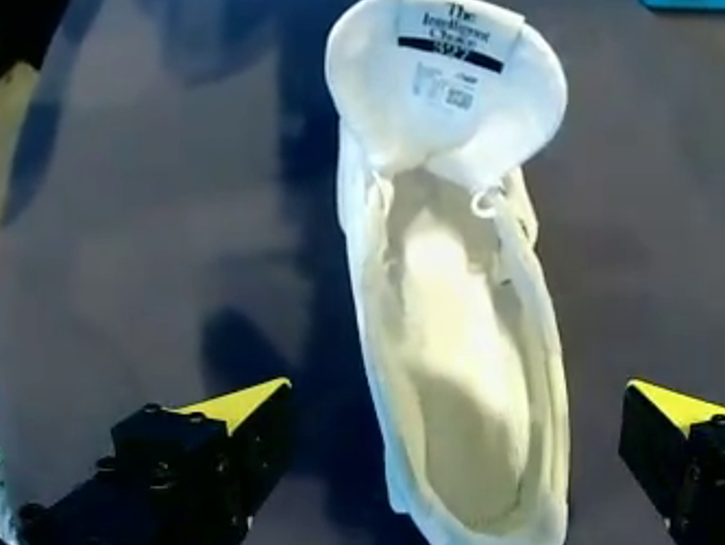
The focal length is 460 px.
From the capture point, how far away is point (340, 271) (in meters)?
0.280

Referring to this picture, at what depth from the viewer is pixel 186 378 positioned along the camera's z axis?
277mm

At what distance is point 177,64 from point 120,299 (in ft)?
0.679

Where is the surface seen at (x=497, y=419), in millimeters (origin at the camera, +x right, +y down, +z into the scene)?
(65, 75, 215)

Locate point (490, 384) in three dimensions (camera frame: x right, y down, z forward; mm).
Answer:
(62, 57, 220)

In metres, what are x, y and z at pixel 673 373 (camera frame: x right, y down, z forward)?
(0.183, 0.068, 0.227)

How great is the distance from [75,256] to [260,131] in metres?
0.183

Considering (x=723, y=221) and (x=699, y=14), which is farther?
(x=699, y=14)

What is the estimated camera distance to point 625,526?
0.209 m

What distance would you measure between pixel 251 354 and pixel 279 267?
0.057 meters

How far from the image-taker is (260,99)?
0.328 meters

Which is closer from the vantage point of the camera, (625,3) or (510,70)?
(510,70)

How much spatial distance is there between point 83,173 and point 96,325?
13.5 centimetres

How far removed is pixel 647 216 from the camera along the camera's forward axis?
0.255m

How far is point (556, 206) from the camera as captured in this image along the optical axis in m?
0.268

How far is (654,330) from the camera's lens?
0.236 metres

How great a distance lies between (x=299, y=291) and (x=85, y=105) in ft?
0.978

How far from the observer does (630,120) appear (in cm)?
27.5

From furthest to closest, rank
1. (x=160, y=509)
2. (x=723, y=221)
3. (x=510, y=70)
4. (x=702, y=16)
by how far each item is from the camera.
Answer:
(x=702, y=16)
(x=723, y=221)
(x=510, y=70)
(x=160, y=509)

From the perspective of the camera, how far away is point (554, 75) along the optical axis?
0.388ft

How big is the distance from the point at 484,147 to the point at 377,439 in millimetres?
171

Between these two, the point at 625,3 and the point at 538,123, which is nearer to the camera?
the point at 538,123

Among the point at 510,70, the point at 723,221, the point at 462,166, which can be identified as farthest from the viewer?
the point at 723,221
